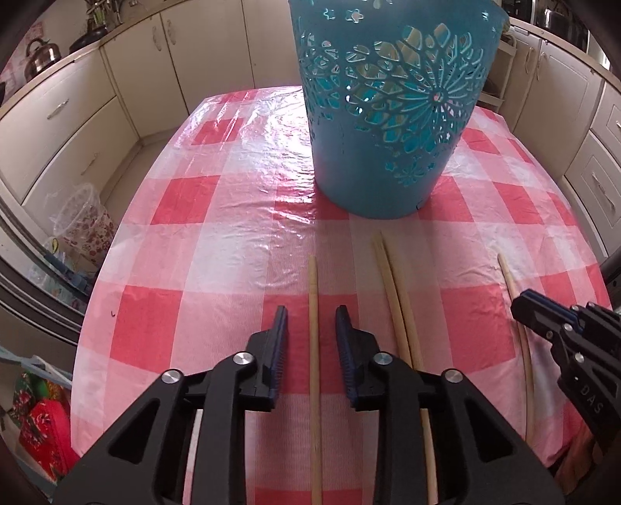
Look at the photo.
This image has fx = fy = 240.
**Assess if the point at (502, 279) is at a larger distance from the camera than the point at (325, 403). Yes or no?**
Yes

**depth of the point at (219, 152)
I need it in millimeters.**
That's 219 millimetres.

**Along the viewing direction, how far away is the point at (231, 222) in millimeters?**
It's roughly 169 millimetres from the lens.

